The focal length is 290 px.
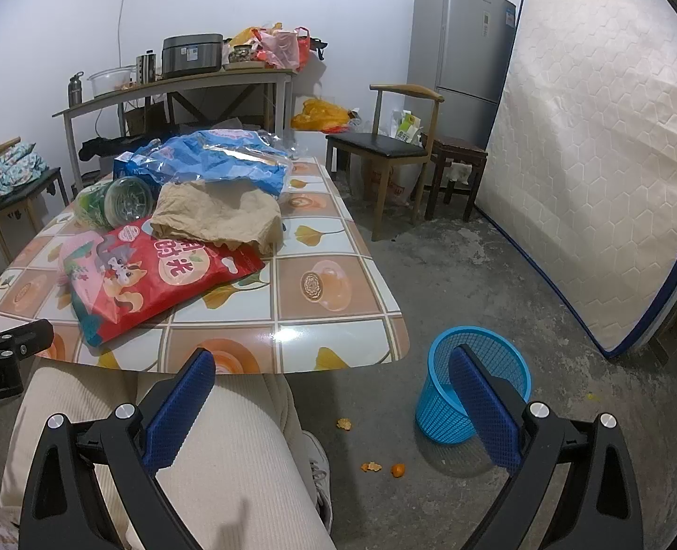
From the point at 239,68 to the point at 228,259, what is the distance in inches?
38.06

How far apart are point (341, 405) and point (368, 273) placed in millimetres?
471

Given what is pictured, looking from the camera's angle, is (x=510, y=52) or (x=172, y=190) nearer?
(x=172, y=190)

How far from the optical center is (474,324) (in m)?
0.921

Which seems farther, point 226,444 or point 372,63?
point 372,63

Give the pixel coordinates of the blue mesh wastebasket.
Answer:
(440,412)

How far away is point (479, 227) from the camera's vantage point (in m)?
1.553

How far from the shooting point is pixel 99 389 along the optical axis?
198 mm

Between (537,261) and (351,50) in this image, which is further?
(351,50)

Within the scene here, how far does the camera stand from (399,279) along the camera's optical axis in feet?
3.592

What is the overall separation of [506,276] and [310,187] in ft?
3.559

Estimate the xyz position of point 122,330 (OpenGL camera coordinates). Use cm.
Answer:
(-19.1, -5.1, -20.2)

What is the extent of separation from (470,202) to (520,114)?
0.663 metres

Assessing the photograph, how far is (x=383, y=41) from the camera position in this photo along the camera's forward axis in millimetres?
1726

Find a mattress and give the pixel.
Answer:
(615,149)

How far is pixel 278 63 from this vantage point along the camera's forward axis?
3.025ft

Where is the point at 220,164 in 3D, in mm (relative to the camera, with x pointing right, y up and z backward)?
(-155, 146, -340)

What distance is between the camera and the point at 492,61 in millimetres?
1345

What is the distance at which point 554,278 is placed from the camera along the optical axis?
112.1 cm
